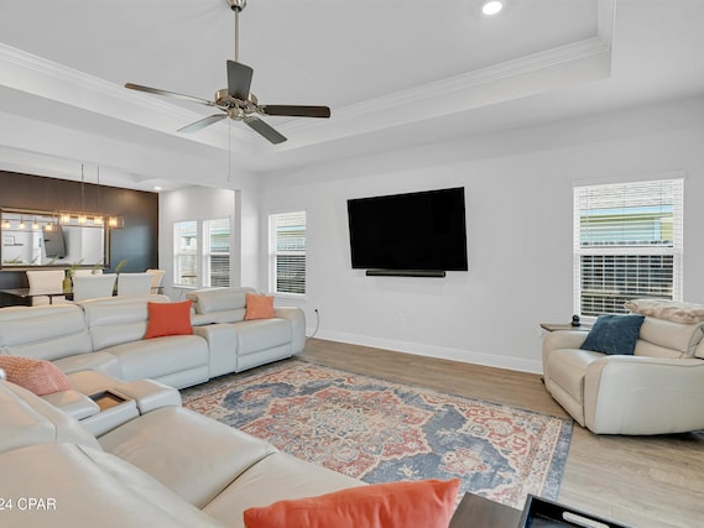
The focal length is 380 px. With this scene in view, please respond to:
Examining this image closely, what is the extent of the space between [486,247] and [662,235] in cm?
164

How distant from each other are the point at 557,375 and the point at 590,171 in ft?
6.95

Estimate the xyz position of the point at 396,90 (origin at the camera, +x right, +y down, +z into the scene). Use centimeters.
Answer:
(48, -186, 406)

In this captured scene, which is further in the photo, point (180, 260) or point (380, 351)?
point (180, 260)

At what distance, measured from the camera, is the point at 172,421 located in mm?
1835

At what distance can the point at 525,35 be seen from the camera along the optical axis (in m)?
2.98

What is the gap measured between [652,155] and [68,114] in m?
5.78

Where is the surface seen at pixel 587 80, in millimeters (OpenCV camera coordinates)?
(1962, -1526, 3103)

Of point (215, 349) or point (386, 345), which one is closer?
point (215, 349)

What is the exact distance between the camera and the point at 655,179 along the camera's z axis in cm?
349

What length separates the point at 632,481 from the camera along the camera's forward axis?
2091mm

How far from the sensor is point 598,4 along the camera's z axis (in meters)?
2.59

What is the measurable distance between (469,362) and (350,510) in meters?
4.07

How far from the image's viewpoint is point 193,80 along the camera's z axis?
12.8 ft

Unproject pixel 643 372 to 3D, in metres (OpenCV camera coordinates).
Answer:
(1.97, 0.74, 2.50)

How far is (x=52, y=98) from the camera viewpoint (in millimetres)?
3625

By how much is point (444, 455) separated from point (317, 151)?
406 cm

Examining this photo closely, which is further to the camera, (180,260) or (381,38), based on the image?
(180,260)

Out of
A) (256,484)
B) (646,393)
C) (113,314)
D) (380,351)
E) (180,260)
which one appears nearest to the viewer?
(256,484)

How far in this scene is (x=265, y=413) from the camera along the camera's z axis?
3.11 metres

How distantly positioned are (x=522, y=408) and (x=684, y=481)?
1.14 meters

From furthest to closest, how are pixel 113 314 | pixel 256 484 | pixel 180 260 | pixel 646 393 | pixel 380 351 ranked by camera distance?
1. pixel 180 260
2. pixel 380 351
3. pixel 113 314
4. pixel 646 393
5. pixel 256 484

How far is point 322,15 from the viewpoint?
9.17 ft
